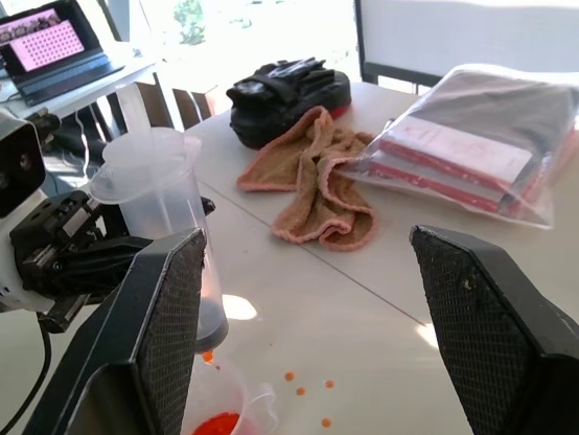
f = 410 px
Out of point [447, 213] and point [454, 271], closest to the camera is point [454, 271].
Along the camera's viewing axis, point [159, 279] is 0.071 meters out.
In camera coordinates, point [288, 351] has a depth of 0.386 meters.
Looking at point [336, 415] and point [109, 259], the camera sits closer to point [109, 259].
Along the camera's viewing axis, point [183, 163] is 0.185 meters out.
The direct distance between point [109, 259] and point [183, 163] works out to 0.065 meters.
